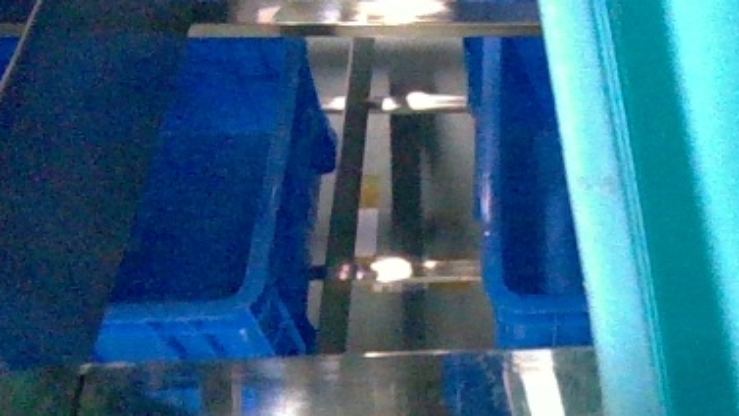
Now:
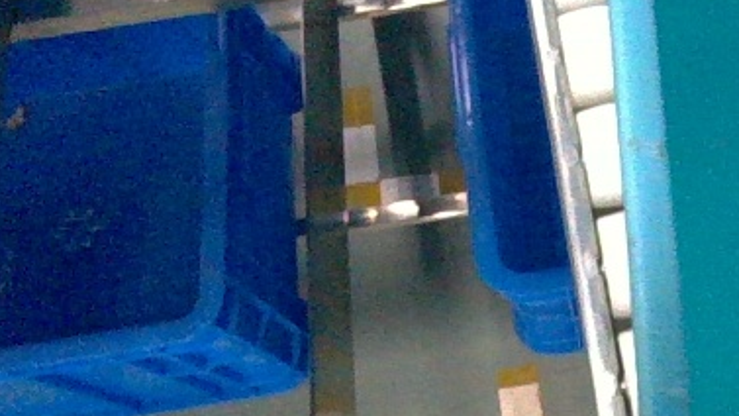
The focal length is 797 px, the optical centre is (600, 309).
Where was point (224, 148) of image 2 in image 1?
[279, 177]
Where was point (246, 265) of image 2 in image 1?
[279, 274]
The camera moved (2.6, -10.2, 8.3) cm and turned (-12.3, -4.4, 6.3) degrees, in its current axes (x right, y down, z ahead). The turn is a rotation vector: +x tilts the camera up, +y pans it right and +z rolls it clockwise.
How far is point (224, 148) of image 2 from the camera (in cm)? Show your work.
In image 1: (279, 177)
Lens distortion: small
With the camera's turn undone = (279, 177) rotated by (12.3, 4.4, -6.3) degrees = (310, 34)
Disparity in y = 34 - 148 = -114 px
Pixels from centre = 34 - 309 = -275 px
Depth = (focal length × move down - pixels from centre × move ahead) / disparity = (797 × (-10.2) - (-275) × 8.3) / (-114) = (-8129.4 - (-2282.5)) / (-114) = -5846.9 / (-114) = 51.3 cm
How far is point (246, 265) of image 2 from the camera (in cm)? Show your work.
In image 1: (279, 274)
Lens distortion: small
With the camera's turn undone = (279, 274) rotated by (12.3, 4.4, -6.3) degrees = (329, 135)
Disparity in y = 135 - 265 = -130 px
Pixels from centre = 135 - 309 = -174 px
Depth = (focal length × move down - pixels from centre × move ahead) / disparity = (797 × (-10.2) - (-174) × 8.3) / (-130) = (-8129.4 - (-1444.2)) / (-130) = -6685.2 / (-130) = 51.4 cm
